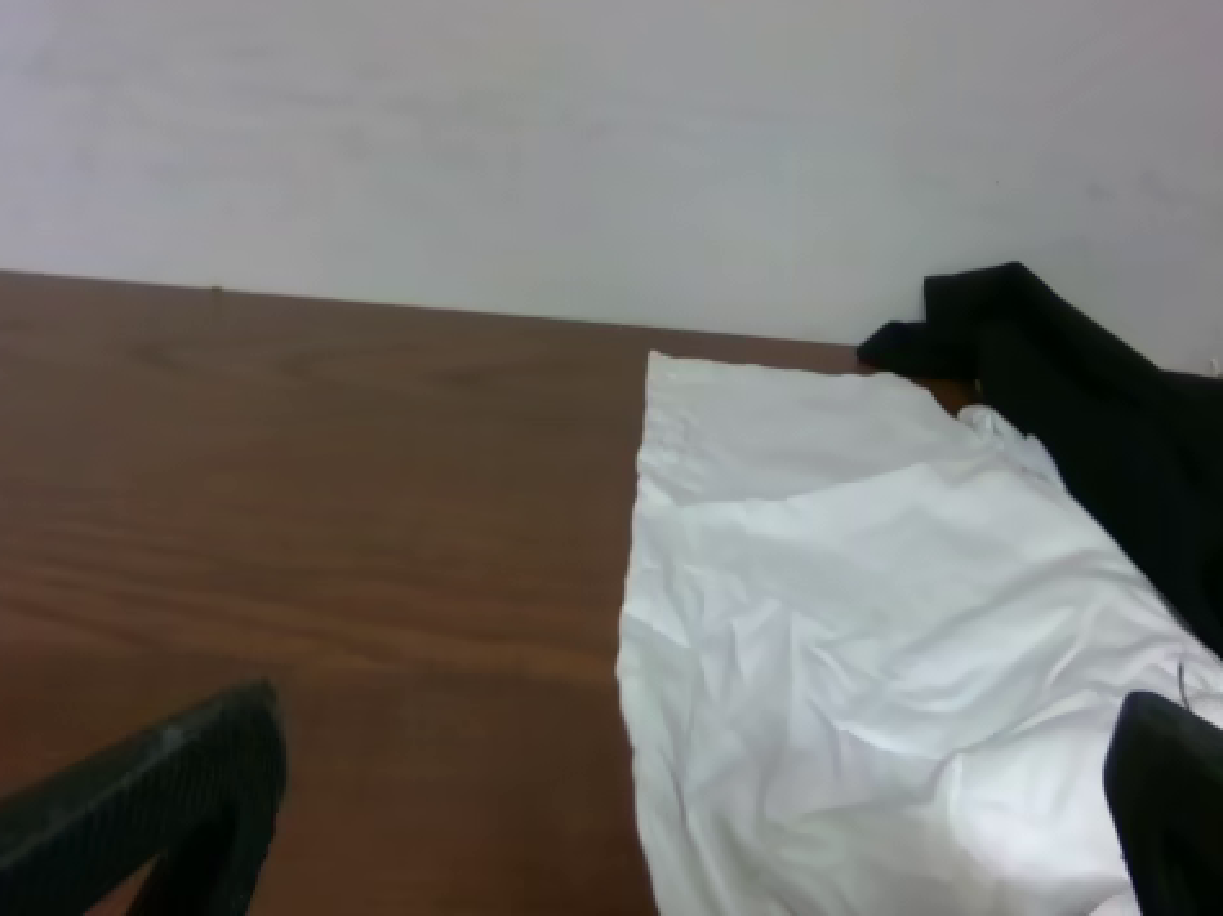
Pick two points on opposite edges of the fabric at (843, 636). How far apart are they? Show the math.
True size ≈ 22.9 cm
Opposite edges: (620, 636), (1188, 636)
Size in the image = 1188 − 620 = 568 px
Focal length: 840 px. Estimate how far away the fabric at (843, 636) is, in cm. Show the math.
Distance = focal length × true size ÷ size in the image = 840 × 22.9 ÷ 568 = 33.9 cm
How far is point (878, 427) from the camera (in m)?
0.507
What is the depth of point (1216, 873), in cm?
8.0
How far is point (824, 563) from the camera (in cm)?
39.0
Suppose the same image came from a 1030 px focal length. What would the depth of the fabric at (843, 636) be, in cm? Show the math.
Distance = focal length × true size ÷ size in the image = 1030 × 22.9 ÷ 568 = 41.5 cm
